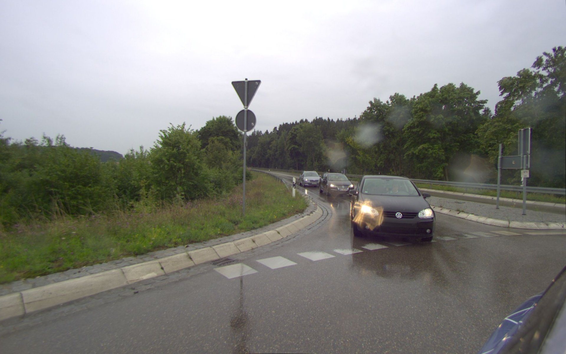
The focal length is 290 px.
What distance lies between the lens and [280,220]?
795 cm

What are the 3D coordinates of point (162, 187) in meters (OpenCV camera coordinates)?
(-7.39, 0.83, 18.57)

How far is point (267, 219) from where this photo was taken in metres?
7.82

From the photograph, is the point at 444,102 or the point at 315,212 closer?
the point at 315,212

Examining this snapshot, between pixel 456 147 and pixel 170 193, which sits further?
pixel 456 147

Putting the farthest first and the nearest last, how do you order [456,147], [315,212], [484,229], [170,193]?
[456,147] > [170,193] > [315,212] > [484,229]

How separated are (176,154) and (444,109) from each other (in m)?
37.5

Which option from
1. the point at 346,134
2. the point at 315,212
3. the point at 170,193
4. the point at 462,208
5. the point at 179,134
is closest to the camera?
the point at 315,212

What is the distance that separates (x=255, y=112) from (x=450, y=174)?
115 ft

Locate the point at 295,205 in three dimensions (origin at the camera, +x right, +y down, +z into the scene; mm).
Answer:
(577, 1066, 10177)

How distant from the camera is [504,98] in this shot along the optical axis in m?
26.0

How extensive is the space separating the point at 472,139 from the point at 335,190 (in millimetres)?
25171

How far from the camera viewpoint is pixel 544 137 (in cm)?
2628

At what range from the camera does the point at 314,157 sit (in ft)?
238

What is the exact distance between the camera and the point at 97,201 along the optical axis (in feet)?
37.9

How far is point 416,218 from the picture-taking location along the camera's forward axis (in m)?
5.99

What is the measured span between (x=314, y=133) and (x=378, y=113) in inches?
1179

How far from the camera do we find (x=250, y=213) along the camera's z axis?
8175 millimetres

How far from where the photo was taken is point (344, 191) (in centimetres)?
1845

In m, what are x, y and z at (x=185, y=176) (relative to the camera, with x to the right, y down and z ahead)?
(-5.31, 0.17, 16.51)

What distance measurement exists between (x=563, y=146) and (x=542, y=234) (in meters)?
24.5

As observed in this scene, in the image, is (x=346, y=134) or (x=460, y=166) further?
(x=346, y=134)

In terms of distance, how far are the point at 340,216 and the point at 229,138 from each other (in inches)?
2590
